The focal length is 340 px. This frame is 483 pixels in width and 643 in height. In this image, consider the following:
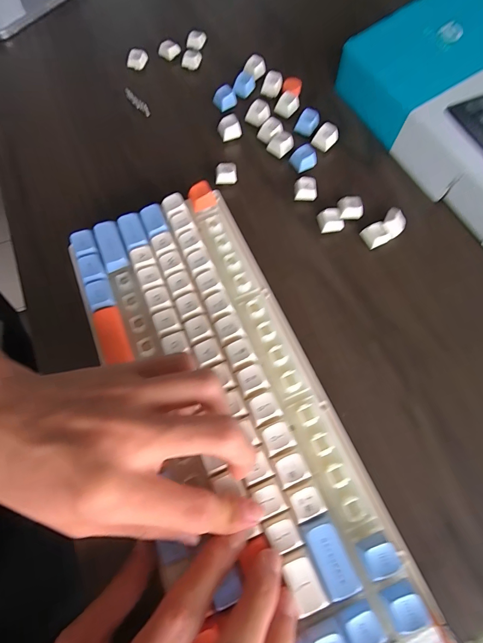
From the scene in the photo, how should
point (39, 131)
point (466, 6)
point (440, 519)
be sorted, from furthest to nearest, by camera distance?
point (39, 131) > point (466, 6) > point (440, 519)

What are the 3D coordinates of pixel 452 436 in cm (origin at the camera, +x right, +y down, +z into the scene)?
(14.3, 7.8, 23.1)

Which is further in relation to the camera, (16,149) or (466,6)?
(16,149)

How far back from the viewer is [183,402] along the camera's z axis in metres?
0.166

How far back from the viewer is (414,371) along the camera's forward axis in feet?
0.822

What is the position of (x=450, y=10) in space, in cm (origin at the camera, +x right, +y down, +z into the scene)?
(19.4, -28.9, 31.4)

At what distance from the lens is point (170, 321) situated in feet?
0.774

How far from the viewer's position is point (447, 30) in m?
0.318

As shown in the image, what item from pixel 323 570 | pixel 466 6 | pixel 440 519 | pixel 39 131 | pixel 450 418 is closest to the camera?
pixel 323 570

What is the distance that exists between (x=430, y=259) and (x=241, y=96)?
0.848 feet

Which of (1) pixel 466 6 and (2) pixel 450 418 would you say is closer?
(2) pixel 450 418

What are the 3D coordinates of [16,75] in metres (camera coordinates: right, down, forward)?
(-0.576, -0.630, 0.868)

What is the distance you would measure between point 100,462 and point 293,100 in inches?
14.33

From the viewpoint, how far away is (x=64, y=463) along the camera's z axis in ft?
0.473

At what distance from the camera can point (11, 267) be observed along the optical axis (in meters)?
0.835

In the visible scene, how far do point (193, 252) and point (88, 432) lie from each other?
0.474ft

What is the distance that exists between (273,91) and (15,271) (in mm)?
781

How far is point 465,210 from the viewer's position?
0.296 m

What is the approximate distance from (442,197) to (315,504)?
28.4 centimetres

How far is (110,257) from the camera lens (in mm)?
255

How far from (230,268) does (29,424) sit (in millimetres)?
159

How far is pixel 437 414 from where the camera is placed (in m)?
0.237
